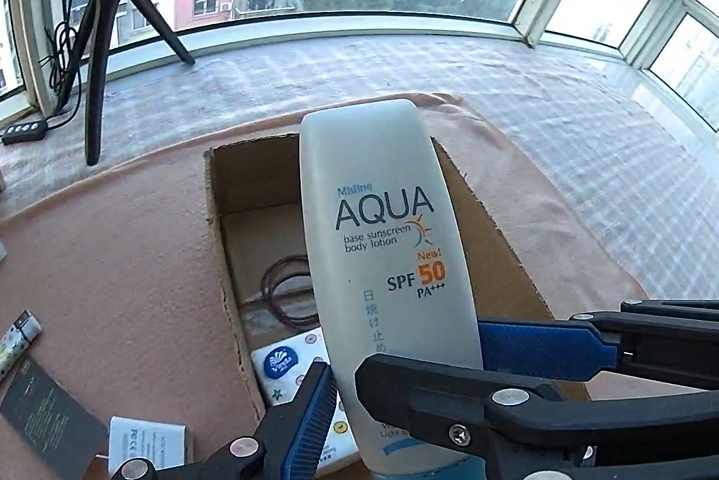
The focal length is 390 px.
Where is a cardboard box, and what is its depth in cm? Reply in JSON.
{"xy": [253, 181], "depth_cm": 25.2}
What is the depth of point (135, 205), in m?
0.25
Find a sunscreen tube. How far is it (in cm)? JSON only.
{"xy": [386, 260], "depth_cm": 9.9}
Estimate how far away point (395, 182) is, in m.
0.10
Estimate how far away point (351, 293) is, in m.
0.10
